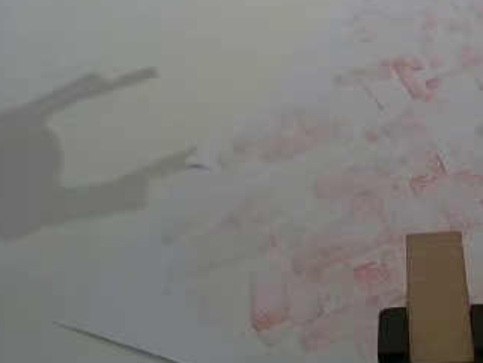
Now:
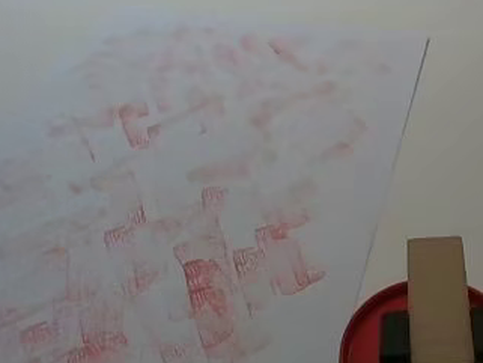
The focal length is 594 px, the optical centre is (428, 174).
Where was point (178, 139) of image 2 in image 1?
[458, 94]
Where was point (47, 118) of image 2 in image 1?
[329, 68]
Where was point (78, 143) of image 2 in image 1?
[364, 93]
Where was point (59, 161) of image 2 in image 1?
[350, 110]
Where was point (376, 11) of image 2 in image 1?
out of view
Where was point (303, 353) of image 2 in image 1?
out of view
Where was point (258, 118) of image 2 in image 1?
out of view
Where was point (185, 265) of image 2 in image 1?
out of view
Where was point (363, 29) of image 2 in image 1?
out of view
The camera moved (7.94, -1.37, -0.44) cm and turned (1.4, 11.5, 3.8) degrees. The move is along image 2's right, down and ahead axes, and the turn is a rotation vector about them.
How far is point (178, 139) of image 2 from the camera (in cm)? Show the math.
Same point in image 1: (458, 94)
Lens distortion: small
With the camera's turn undone = (458, 94) rotated by (-1.4, -11.5, -3.8) degrees = (333, 110)
Shift in x = 333 - 178 = 155 px
Pixels from centre = 333 - 428 = -95 px
Depth = (focal length * move right - pixels from centre * move ahead) / shift = (594 * 7.94 - (-95) * (-0.44)) / 155 = (4716.36 - 41.8) / 155 = 4674.56 / 155 = 30.2 cm
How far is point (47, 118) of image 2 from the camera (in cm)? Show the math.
Same point in image 1: (329, 68)
Lens distortion: too large to triangulate
Depth by eye ~ 30.4 cm
